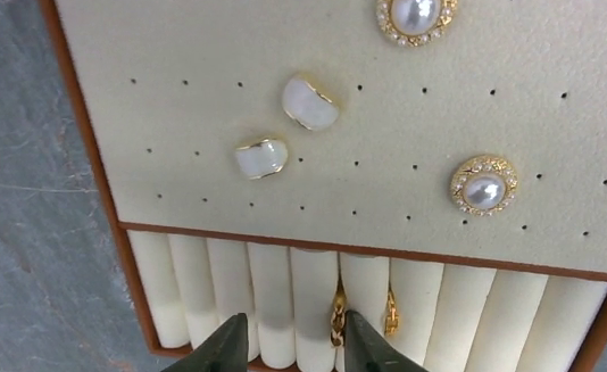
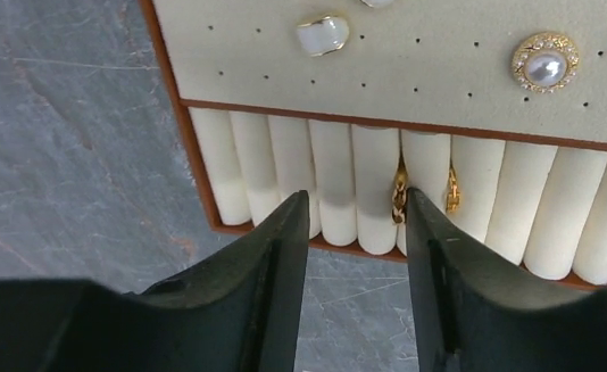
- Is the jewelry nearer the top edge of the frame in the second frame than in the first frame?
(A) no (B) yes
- B
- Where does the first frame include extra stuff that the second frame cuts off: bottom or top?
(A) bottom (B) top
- B
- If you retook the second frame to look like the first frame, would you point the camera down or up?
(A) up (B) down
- A
